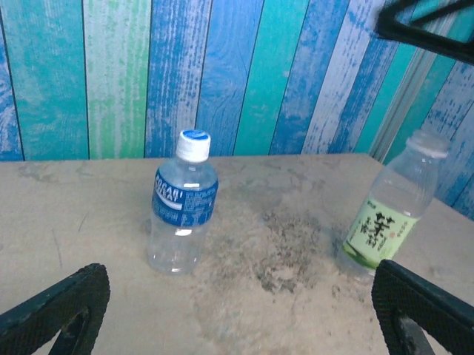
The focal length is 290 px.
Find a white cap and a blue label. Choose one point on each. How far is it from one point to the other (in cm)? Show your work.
White cap: at (193, 147), depth ≈ 26.5 cm
Blue label: at (181, 207), depth ≈ 27.6 cm
Gap in the image plane ≈ 5.7 cm
Depth gap = 27.6 - 26.5 = 1.1 cm
Distance = sqrt(gap in the image plane^2 + depth gap^2) = sqrt(5.7^2 + 1.1^2) = 5.8 cm
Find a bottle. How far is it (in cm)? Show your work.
Position in the image: (185, 191)
Edges: (153, 197), (213, 206)
Apparent size = sqrt((213 - 153)^2 + (206 - 197)^2) = 61 px
Physical size ≈ 6.1 cm
Distance from the camera = focal length * physical size / apparent size = 290 * 6.1 / 61 = 29.0 cm
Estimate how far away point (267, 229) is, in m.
0.43
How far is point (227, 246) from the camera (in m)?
0.38
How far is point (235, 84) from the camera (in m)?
0.56
